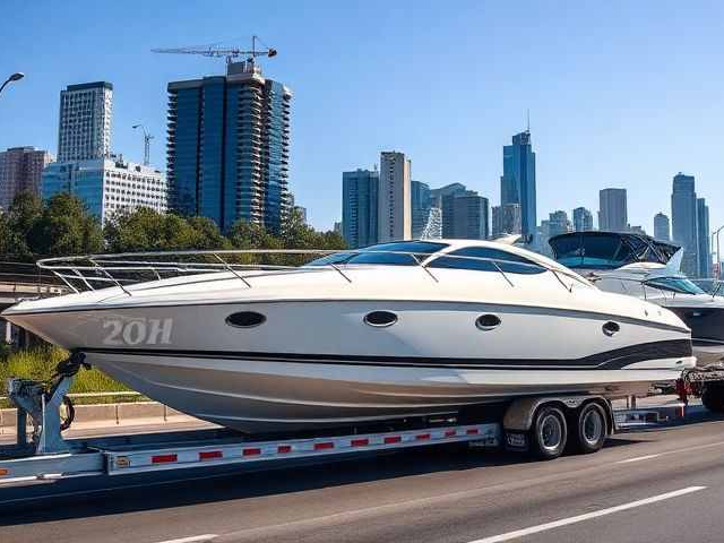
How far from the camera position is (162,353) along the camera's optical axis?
8132mm

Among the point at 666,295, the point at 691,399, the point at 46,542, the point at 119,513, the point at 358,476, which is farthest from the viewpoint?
the point at 691,399

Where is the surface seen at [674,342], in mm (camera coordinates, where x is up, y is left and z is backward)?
(-1149, -5081, -13014)

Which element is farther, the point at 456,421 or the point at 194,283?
the point at 456,421

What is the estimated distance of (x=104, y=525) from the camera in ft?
23.7

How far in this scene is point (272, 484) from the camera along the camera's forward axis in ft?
31.0

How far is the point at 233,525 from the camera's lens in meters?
7.23

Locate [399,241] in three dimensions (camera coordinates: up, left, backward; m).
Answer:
(0.42, -0.53, -11.16)

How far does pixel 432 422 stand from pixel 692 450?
4.18 metres

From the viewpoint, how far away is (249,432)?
9.46 metres

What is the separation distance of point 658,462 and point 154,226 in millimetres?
53173

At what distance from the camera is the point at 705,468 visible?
10402 mm

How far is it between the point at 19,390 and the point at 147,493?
1.91m

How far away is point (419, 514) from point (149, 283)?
144 inches

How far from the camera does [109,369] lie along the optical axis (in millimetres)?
8301

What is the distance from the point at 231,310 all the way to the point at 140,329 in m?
0.92

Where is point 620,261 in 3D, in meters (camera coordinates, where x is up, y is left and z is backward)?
(0.22, -5.89, -18.26)

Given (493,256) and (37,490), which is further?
(493,256)

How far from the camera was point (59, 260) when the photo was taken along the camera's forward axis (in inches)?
331

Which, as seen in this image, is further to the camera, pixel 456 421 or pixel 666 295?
pixel 666 295

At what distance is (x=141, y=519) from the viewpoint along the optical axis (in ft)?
24.6

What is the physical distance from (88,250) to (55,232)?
8.04 feet

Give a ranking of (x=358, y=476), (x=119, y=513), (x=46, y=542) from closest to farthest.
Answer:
(x=46, y=542), (x=119, y=513), (x=358, y=476)
